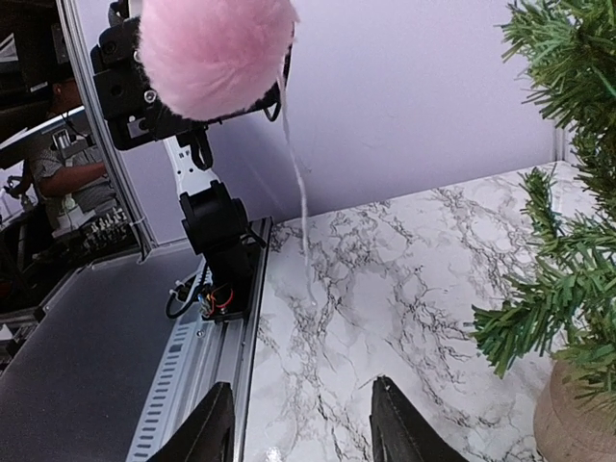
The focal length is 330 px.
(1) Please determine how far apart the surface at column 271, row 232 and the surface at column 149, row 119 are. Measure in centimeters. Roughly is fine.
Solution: The actual distance between the surface at column 271, row 232 and the surface at column 149, row 119 is close to 50cm.
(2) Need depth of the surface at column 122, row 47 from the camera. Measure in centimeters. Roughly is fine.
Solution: The scene depth at the surface at column 122, row 47 is 13cm.
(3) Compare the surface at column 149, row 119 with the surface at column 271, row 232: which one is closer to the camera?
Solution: Between the surface at column 149, row 119 and the surface at column 271, row 232, the lens is nearest to the surface at column 149, row 119.
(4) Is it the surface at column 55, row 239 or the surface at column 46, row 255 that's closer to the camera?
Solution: Between the surface at column 55, row 239 and the surface at column 46, row 255, the one closer to the camera is the surface at column 55, row 239.
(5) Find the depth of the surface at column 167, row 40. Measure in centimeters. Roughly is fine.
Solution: The scene depth at the surface at column 167, row 40 is 6cm.
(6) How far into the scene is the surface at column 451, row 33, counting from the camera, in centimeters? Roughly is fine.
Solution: The estimated depth of the surface at column 451, row 33 from the camera is 55cm.
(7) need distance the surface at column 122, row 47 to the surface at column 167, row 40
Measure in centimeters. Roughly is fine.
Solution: The 3D distance between the surface at column 122, row 47 and the surface at column 167, row 40 comes to 10cm.
